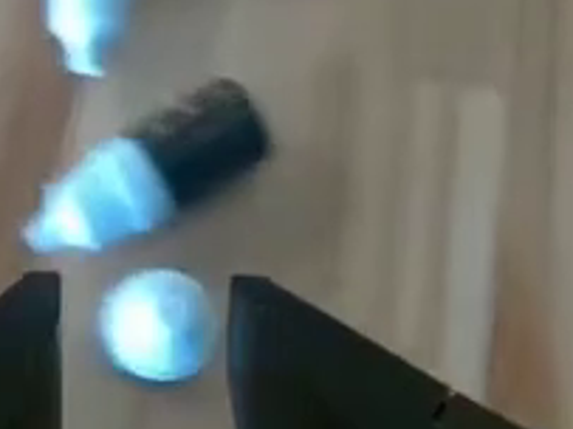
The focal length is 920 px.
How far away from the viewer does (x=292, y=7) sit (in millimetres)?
204

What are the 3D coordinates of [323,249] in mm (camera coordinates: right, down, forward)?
(6, 7, 192)

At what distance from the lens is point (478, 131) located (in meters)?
0.205

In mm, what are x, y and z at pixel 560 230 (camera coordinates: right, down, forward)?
(54, 3, 204)

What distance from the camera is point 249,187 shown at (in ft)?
0.631

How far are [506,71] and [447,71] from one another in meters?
0.013

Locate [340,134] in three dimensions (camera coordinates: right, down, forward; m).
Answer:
(0.010, -0.017, 0.199)

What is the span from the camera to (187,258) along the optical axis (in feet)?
0.611

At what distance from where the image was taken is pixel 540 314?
7.82 inches

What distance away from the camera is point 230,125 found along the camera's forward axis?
0.178 m

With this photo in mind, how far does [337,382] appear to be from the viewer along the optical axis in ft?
0.267

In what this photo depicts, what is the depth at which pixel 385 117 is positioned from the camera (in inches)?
7.95

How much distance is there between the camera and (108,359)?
0.586 ft

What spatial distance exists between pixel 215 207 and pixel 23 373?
117 mm

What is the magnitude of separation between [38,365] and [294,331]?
0.026 metres
